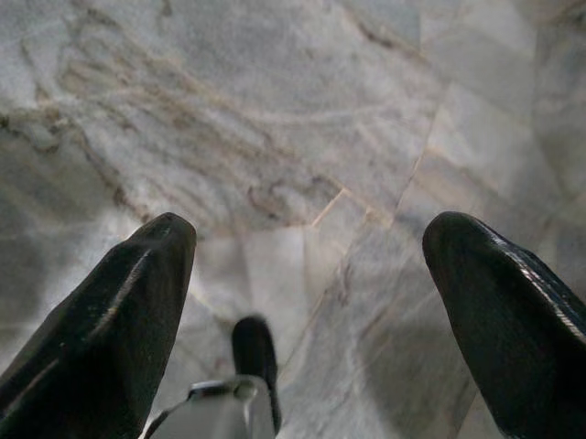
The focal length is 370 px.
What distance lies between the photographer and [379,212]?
70.1 cm

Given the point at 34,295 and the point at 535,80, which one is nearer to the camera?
the point at 34,295

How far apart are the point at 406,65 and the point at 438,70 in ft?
0.242

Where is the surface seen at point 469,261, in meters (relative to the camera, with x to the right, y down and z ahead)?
(0.037, 0.009, 0.078)

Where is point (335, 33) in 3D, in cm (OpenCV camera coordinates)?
(8.7, -38.1, 75.3)

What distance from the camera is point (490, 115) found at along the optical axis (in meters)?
0.793

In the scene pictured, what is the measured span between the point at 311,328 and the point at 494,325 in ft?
1.996

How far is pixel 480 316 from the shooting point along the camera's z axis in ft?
0.247

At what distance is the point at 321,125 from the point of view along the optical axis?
0.717 metres

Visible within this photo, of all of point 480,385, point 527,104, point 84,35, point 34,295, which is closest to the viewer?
point 480,385

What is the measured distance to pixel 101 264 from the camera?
0.235 ft

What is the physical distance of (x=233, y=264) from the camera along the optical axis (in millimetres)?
659

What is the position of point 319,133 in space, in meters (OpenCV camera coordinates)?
(0.050, -0.164, 0.713)

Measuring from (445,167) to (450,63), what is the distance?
24.0 centimetres

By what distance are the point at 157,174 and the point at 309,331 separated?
1.294ft

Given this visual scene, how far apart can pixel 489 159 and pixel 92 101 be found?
2.620 ft

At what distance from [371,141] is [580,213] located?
1.663ft

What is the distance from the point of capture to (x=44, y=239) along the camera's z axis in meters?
0.641

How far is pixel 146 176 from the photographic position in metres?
0.674

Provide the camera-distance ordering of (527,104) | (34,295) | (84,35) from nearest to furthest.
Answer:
(34,295) < (84,35) < (527,104)

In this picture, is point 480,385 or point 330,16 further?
point 330,16

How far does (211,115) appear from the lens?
70.2cm

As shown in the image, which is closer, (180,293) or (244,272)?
(180,293)
